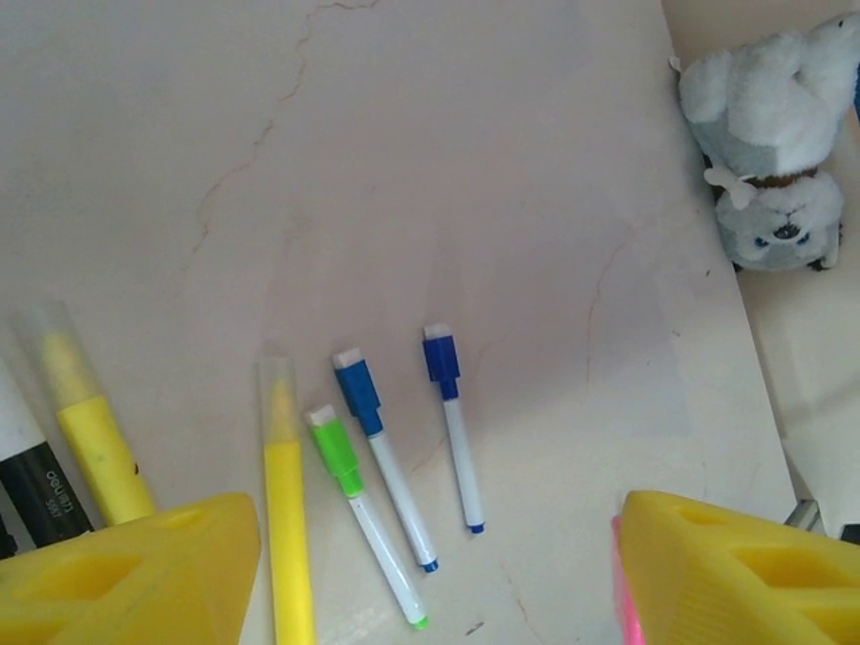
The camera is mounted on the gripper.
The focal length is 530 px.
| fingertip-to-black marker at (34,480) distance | 14 cm |
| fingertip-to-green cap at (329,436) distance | 14 cm |
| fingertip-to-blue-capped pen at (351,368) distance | 15 cm |
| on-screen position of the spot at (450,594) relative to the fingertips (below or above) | below |
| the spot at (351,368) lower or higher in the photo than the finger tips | higher |
